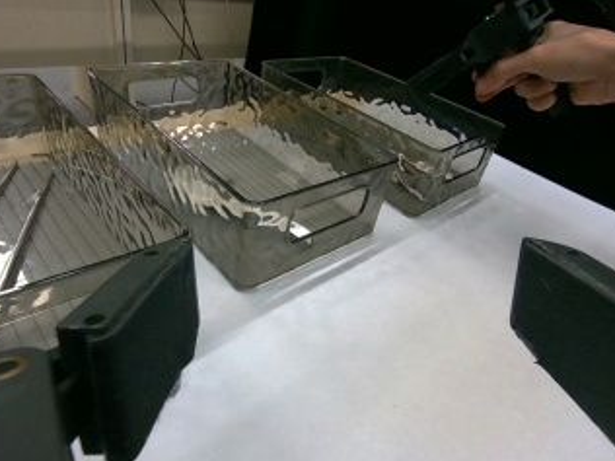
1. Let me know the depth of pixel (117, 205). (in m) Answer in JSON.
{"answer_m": 0.297}
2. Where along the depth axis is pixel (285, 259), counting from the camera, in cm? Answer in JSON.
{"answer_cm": 31.3}
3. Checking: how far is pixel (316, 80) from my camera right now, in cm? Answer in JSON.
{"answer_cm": 60.8}
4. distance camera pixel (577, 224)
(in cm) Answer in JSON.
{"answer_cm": 47.6}
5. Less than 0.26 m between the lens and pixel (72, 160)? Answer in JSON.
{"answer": false}
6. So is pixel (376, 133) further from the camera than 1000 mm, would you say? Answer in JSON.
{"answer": false}
